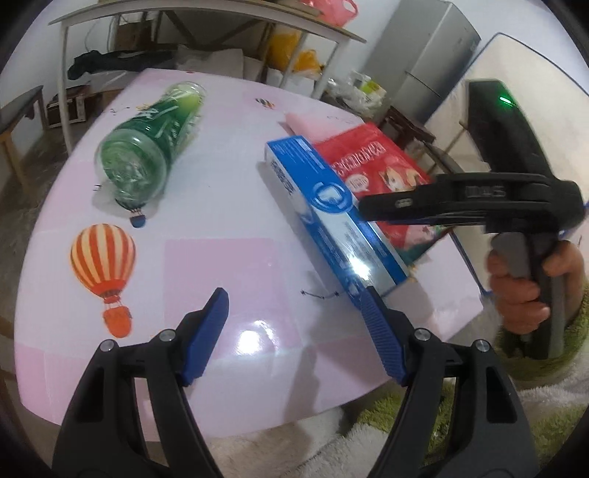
Pushing the green plastic bottle seen at x=136, y=156 leftward: does that bring it nearer the image centre?
(A) yes
(B) no
=> (B) no
The green plastic bottle seen at x=136, y=156 would vanish from the frame earliest under a pan in which direction, left or right?
(A) right
(B) left
=> (A) right
